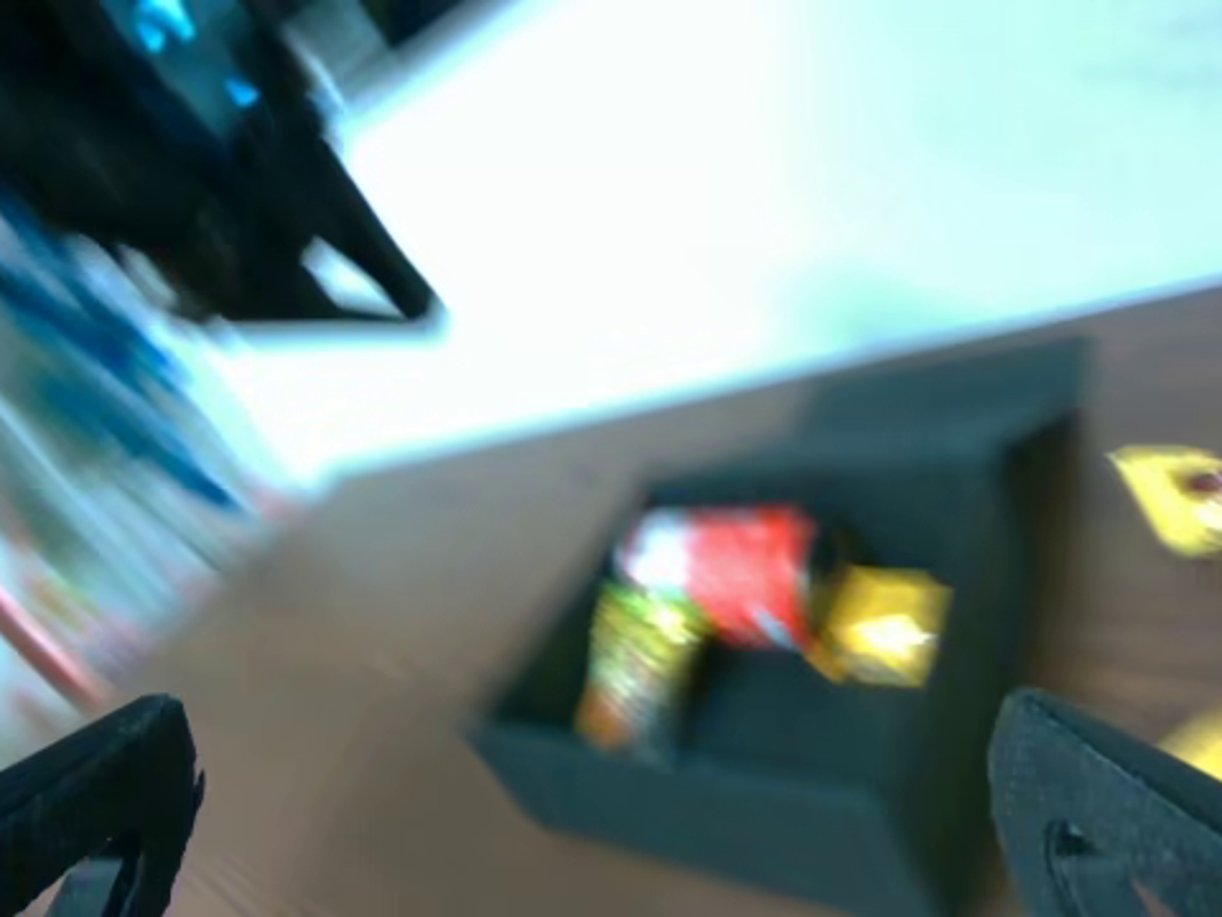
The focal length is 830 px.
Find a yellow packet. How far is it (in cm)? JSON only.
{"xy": [874, 648], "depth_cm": 36.9}
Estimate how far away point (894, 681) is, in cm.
37.3
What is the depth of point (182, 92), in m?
0.271
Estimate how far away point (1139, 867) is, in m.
0.067
